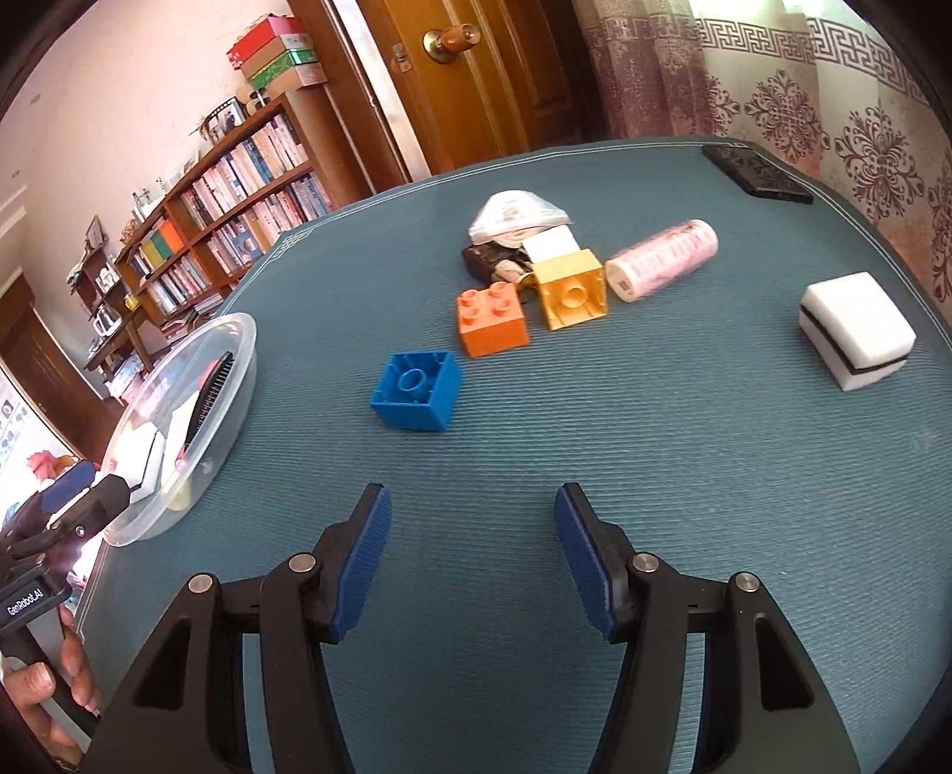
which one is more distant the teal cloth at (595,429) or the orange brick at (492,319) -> the orange brick
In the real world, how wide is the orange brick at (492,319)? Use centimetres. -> roughly 3.2 cm
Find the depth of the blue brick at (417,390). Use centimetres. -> roughly 15.7 cm
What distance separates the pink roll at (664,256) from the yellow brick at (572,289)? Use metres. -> roughly 0.055 m
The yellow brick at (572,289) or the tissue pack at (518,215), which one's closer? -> the yellow brick
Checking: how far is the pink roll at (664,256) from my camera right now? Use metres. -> roughly 0.158 m
